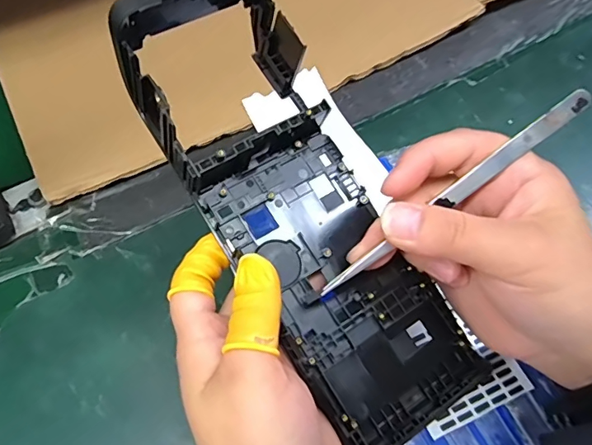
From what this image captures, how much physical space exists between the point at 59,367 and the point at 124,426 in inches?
2.13

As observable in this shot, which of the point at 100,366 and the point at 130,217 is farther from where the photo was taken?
the point at 130,217

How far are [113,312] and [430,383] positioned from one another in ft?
0.63

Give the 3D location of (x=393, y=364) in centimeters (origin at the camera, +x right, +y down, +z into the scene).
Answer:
(4.3, 6.4, 21.6)

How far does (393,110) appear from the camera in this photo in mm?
370

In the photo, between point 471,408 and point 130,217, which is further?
point 130,217

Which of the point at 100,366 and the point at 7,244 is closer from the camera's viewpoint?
the point at 100,366

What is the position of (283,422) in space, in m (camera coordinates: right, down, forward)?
(-0.005, 0.067, 0.157)

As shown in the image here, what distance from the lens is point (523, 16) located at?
43.0 cm

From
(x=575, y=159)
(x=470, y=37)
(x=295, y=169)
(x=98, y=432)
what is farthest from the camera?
(x=470, y=37)

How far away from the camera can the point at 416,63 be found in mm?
399

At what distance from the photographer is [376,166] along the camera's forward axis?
0.34 metres

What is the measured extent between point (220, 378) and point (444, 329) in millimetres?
113

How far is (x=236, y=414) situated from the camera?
0.522ft

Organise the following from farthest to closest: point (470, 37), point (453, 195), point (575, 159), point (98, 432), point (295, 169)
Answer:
point (470, 37) → point (575, 159) → point (98, 432) → point (295, 169) → point (453, 195)

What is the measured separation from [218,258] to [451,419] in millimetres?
158

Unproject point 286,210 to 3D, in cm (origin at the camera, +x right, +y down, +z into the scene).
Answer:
(-0.6, -0.6, 22.5)

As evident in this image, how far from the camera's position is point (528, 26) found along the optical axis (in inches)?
16.87

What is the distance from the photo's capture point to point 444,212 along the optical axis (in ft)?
0.63

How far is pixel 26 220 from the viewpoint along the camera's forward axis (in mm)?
310

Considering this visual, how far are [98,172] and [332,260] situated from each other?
194 millimetres

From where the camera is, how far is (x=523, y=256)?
0.592 feet

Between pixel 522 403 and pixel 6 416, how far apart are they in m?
0.29
